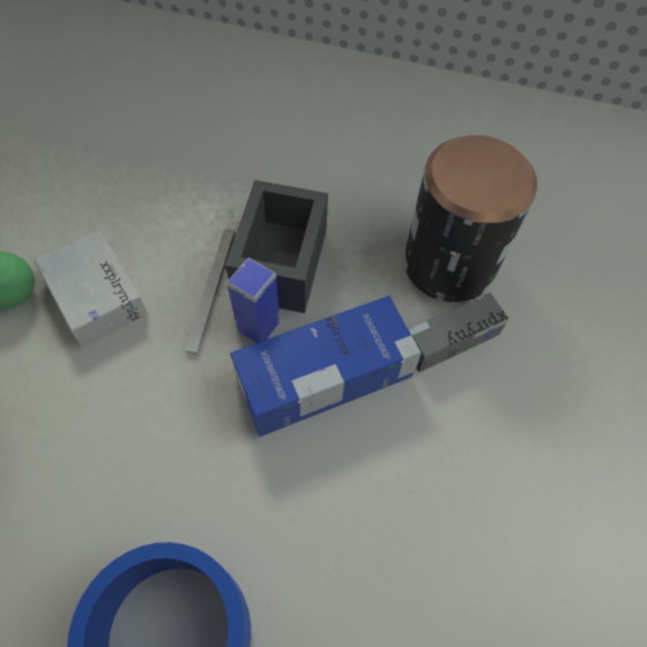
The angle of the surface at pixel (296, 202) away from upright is 1°.
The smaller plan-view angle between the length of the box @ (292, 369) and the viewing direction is 65°.
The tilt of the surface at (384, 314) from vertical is 90°.
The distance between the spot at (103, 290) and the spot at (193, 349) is 8 centimetres.
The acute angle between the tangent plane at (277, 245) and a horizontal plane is 0°.
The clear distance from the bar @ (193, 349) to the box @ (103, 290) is 4 centimetres.
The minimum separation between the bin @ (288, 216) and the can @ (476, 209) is 7 centimetres.
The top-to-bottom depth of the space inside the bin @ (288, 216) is 4 centimetres.
